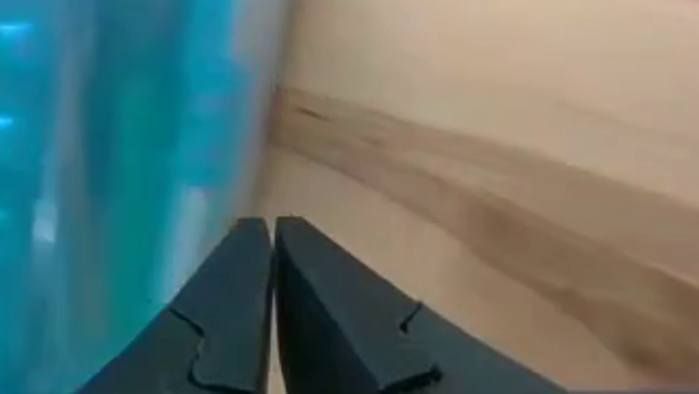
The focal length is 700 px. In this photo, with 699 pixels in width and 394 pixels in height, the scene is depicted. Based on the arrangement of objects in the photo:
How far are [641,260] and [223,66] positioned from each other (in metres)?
0.084

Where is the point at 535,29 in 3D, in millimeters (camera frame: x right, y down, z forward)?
(33, -31, 135)

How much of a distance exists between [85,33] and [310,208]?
0.200ft

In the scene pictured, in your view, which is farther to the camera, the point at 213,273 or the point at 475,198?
the point at 475,198

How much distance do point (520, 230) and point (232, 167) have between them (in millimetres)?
58

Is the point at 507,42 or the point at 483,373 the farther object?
the point at 507,42

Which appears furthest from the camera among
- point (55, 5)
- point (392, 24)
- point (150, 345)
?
point (392, 24)

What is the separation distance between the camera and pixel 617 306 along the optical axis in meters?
0.131

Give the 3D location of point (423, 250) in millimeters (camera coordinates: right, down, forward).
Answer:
(14, 10, 145)

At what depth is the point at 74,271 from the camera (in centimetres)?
13.2

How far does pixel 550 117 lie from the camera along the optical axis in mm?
134

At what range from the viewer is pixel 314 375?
0.085 metres

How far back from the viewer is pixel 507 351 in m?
0.139

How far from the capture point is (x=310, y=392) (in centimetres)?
8.8

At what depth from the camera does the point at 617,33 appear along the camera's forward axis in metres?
0.129

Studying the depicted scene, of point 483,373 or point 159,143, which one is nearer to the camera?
point 483,373

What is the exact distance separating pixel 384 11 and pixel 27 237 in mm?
85

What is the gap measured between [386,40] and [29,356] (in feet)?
0.314

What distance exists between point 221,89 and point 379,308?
79mm

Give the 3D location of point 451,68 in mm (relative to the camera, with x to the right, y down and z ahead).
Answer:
(19, -25, 142)

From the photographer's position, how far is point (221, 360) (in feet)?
0.210

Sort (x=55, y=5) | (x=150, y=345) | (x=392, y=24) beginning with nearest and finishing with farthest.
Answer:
1. (x=150, y=345)
2. (x=55, y=5)
3. (x=392, y=24)

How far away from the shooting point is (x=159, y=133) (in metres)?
0.136
